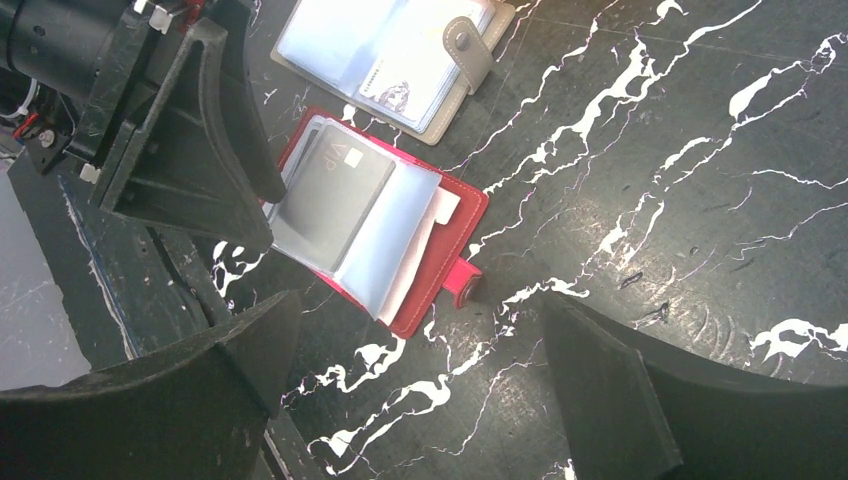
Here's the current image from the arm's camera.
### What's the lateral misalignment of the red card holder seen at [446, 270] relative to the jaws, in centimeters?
2 cm to the right

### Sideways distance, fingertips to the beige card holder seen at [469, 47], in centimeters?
4 cm to the right

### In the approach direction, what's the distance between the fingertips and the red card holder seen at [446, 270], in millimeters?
approximately 80 mm

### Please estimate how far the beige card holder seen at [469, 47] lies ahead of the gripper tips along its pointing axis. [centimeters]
approximately 16 cm

